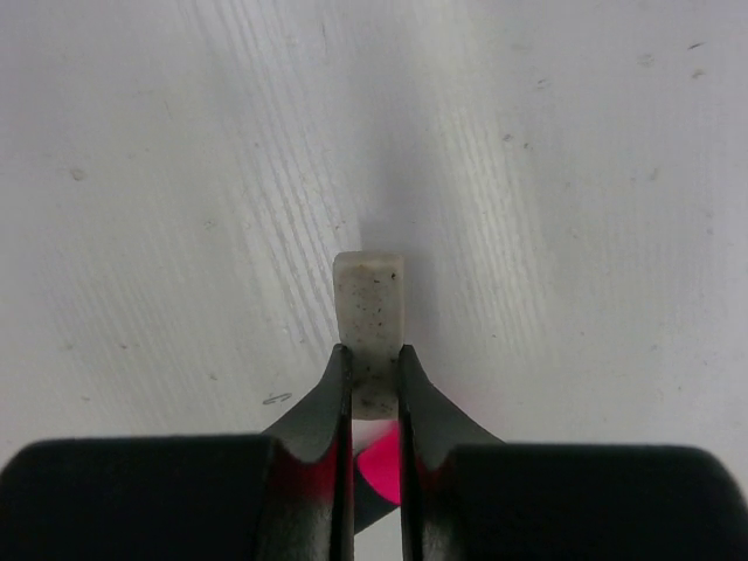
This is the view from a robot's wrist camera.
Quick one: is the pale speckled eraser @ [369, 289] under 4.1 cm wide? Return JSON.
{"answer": true}
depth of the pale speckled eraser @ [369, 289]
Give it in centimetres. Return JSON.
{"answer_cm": 13.5}
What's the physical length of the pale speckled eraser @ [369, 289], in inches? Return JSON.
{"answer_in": 2.1}
